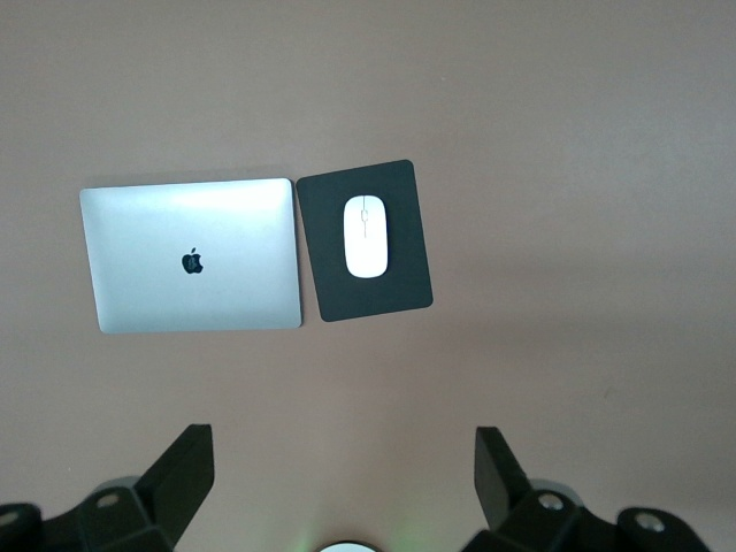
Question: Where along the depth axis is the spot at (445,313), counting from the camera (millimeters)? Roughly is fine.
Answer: 643 millimeters

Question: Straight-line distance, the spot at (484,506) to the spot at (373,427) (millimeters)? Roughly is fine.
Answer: 562 millimeters

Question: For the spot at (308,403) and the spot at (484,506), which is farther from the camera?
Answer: the spot at (308,403)

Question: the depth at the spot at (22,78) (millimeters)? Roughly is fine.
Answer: 609 millimeters

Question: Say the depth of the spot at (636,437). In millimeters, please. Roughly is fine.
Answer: 664 millimeters

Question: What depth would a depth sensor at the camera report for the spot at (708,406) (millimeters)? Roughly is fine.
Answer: 651 millimeters

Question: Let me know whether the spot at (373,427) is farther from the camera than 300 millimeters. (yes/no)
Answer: yes

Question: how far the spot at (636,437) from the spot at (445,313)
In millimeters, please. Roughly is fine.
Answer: 348 millimeters

